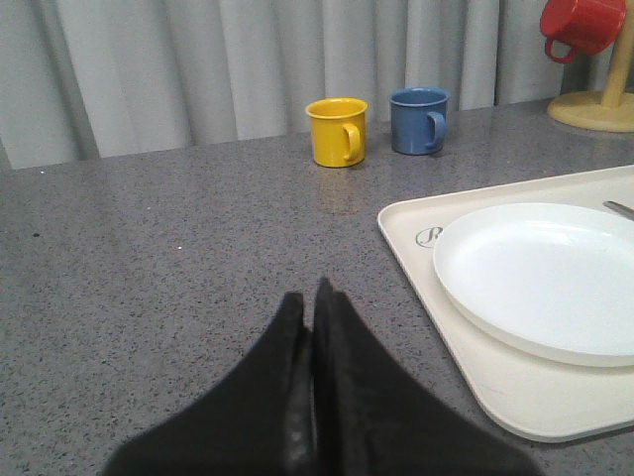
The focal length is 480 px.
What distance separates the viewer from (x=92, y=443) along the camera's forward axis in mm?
284

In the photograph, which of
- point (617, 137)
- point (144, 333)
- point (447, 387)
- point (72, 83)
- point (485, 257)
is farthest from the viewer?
point (72, 83)

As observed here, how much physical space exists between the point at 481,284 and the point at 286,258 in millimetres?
166

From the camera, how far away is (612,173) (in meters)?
0.510

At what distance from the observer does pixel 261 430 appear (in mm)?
63

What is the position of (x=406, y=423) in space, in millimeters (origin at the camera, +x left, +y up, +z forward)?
(-12, -28, 66)

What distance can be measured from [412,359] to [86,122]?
584 mm

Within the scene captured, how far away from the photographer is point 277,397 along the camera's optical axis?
0.072 meters

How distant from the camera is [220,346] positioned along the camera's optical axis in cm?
34.4

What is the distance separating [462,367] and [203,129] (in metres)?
0.542

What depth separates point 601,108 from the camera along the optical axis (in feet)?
2.216

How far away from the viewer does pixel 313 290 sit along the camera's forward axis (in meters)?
0.392

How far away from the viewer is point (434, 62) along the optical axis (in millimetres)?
716

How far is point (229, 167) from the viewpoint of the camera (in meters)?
0.635

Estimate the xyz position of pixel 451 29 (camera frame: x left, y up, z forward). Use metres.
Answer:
(-0.194, 0.271, 0.710)

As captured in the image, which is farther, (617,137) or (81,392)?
(617,137)

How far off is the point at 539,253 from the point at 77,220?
1.520ft

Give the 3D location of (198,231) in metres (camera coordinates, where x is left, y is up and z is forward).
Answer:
(0.120, -0.016, 0.491)

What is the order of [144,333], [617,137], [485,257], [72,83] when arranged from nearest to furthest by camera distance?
[144,333] < [485,257] < [617,137] < [72,83]

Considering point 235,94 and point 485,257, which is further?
point 235,94

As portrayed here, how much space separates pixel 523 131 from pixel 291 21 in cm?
34.9

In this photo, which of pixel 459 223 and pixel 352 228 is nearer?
pixel 459 223

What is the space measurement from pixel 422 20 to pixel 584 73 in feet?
0.992
